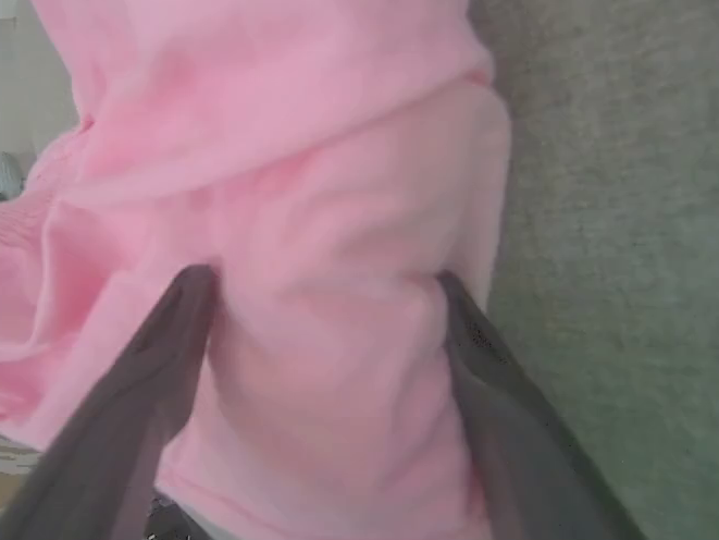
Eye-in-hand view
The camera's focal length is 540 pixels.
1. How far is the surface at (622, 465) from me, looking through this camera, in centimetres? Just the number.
9.9
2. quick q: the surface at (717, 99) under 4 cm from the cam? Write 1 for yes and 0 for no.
0
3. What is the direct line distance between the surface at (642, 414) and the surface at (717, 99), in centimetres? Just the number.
5.0
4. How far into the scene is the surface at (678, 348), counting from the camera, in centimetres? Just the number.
8.6
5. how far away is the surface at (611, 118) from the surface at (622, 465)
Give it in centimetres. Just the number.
5.9
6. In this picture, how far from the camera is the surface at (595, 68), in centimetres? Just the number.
8.1
